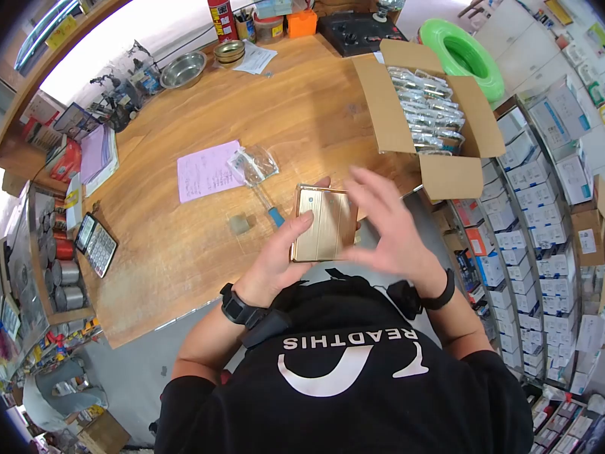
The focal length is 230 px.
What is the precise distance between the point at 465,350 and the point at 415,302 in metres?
0.113

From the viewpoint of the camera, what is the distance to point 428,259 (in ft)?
0.826

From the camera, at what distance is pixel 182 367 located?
0.247 metres

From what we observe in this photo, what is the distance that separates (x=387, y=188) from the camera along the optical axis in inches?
9.68

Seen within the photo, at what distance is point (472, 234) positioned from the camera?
38.65 inches

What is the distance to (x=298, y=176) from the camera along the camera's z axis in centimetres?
56.8

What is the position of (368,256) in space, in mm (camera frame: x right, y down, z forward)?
(74, 33, 252)

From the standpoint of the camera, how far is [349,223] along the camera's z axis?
28.3 centimetres

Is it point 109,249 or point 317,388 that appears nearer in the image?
point 317,388

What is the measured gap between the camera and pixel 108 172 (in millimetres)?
553

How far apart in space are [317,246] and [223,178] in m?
0.396

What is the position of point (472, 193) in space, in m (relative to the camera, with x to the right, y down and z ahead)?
(0.429, -0.088, 0.471)

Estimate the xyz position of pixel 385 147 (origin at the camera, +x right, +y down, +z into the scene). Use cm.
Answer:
(16.7, -16.4, 43.3)

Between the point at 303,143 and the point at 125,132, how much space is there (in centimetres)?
62.5

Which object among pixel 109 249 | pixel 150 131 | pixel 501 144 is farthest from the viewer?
pixel 150 131

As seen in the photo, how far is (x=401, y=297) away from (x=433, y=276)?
6.3cm

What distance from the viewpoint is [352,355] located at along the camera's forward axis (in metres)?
0.205

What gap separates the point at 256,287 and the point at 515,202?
3.236ft

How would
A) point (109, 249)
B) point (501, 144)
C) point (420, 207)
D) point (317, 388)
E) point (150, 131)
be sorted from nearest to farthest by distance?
point (317, 388) → point (501, 144) → point (109, 249) → point (150, 131) → point (420, 207)

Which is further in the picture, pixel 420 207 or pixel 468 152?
pixel 420 207

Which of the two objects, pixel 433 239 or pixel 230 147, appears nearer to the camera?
pixel 230 147

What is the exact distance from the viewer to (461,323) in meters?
0.262

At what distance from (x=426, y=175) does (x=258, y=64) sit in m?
0.613
